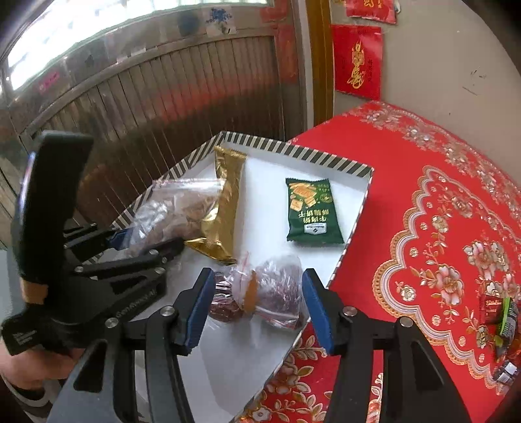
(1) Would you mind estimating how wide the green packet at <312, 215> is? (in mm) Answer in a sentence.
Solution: A grasp on the green packet at <312, 215> requires a jaw opening of about 48 mm.
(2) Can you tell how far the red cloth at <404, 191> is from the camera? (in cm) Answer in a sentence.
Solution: Measured from the camera, the red cloth at <404, 191> is 21.2 cm away.
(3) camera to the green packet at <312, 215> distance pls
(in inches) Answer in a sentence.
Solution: From the viewpoint of this photo, the green packet at <312, 215> is 7.5 in away.
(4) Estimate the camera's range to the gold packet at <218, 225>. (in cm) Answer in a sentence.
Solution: From where the picture was taken, the gold packet at <218, 225> is about 17.2 cm away.
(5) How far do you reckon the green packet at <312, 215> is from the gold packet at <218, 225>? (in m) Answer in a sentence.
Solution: The estimated distance from the gold packet at <218, 225> to the green packet at <312, 215> is 0.090 m.
